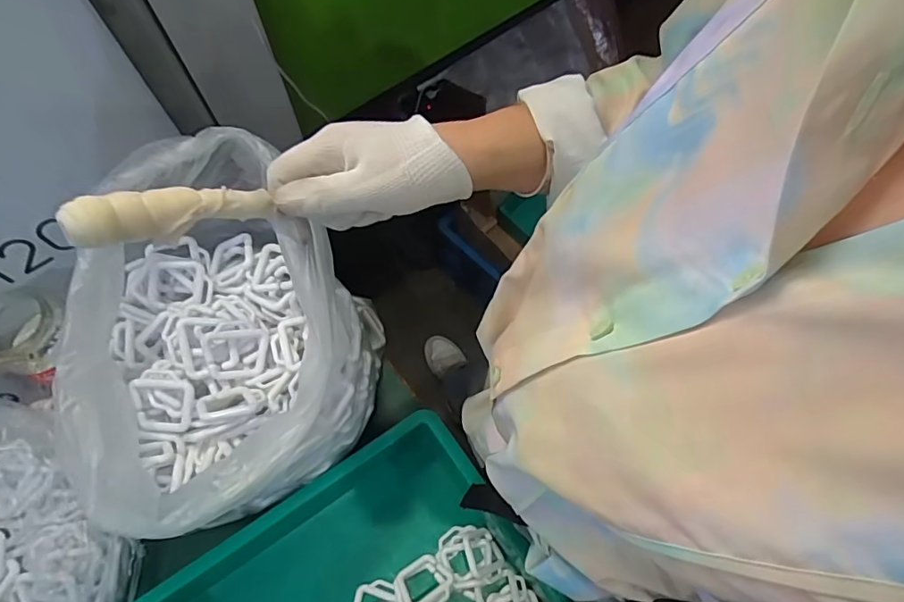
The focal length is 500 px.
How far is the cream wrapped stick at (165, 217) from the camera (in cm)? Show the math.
Edge pixels: (57, 224), (275, 204)
Real span: about 11.8 cm
Span in pixels = sqrt((275 - 57)^2 + (224 - 204)^2) = 219 px
Distance from the camera = focal length * real span / span in pixels = 500 * 11.8 / 219 = 26.9 cm
